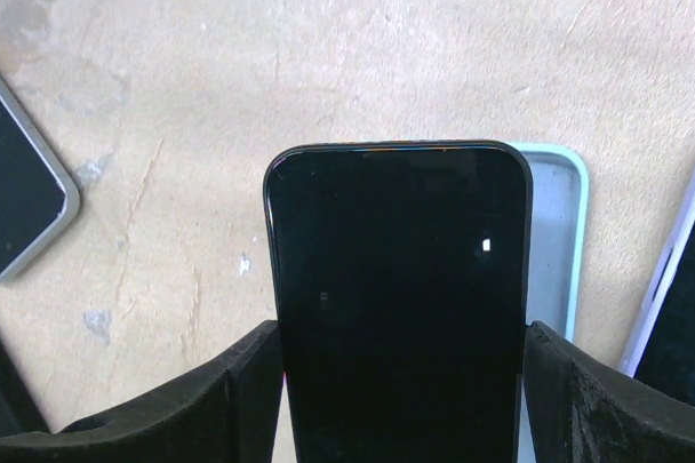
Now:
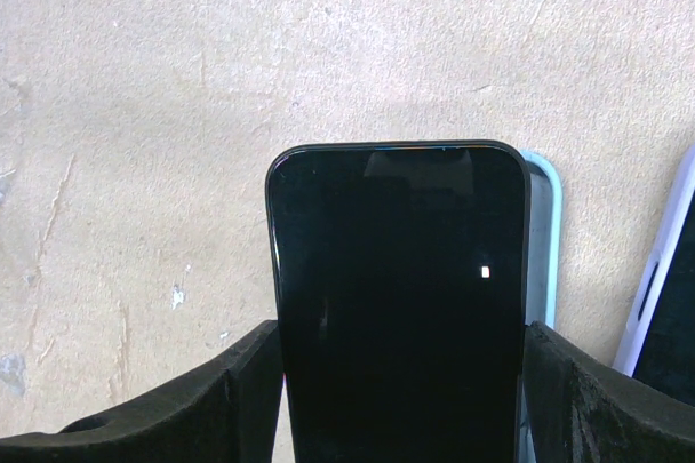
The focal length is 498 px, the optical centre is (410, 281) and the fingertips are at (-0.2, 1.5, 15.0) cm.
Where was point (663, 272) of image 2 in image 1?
[676, 258]
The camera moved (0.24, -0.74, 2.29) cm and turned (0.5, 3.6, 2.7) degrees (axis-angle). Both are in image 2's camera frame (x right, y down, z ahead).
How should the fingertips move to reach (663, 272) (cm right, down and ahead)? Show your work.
In image 1: (676, 258)
Lens distortion: small
With the camera's turn undone = (676, 258) rotated by (-0.5, -3.6, -2.7) degrees = (636, 252)
Shift in x = 636 - 663 = -27 px
Pixels from centre = 636 - 410 = 226 px
Depth = (focal length × move right - pixels from centre × move ahead) / shift = (498 × 0.24 - 226 × 2.29) / (-27) = (119.52 - 517.54) / (-27) = -398.02 / (-27) = 14.7 cm
Right of the camera = (x - centre x) × depth / focal length = (663 - 410) × 14.7 / 498 = 7.5 cm
Down from the camera = (y - centre y) × depth / focal length = (272 - 281) × 14.7 / 498 = -0.3 cm
From the fingertips = (right, down, depth) - fingertips = (7.5, -0.3, 14.7) - (-0.2, 1.5, 15.0) = (7.7, -1.8, -0.3) cm
Between the fingers? no
